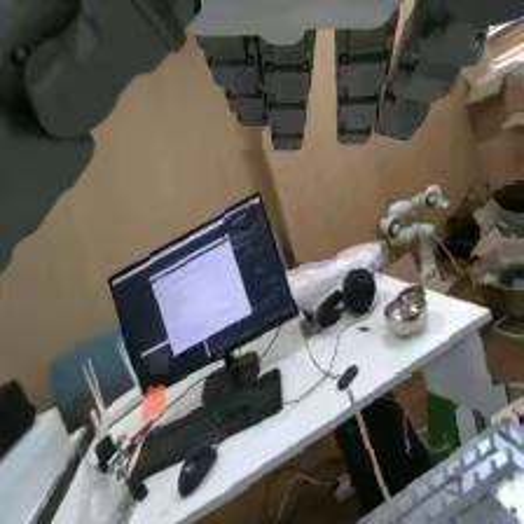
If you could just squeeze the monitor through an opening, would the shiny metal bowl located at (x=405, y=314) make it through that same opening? yes
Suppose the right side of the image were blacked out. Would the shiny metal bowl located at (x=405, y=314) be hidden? yes
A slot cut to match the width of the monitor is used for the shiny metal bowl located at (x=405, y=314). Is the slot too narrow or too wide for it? too wide
